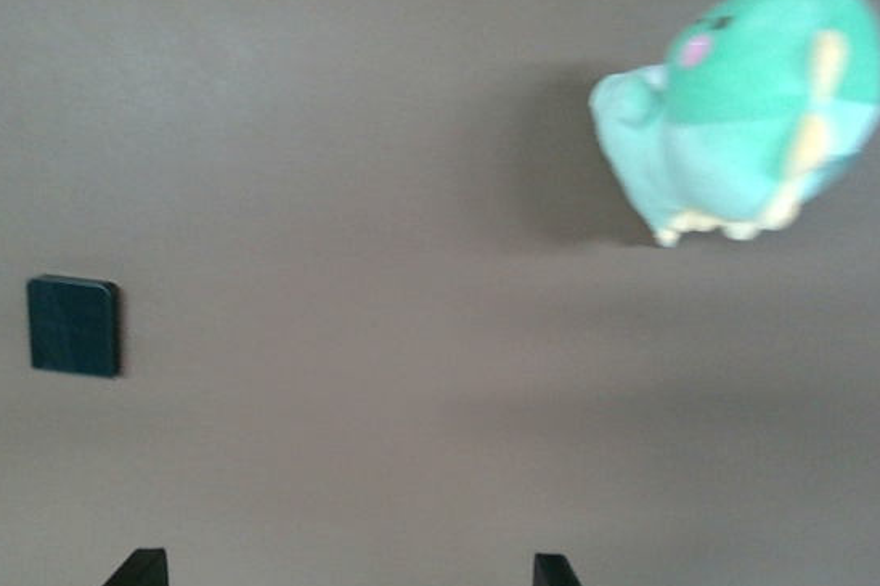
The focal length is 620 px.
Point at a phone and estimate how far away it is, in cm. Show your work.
Position in the image: (76, 325)
Opposite edges: (73, 278), (73, 373)
Size in pixels = 373 - 278 = 95 px
True size ≈ 8.3 cm
Distance = focal length × true size / size in pixels = 620 × 8.3 / 95 = 54.2 cm
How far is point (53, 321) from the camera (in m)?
0.526
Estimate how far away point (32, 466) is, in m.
0.580
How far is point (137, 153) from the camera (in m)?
0.498
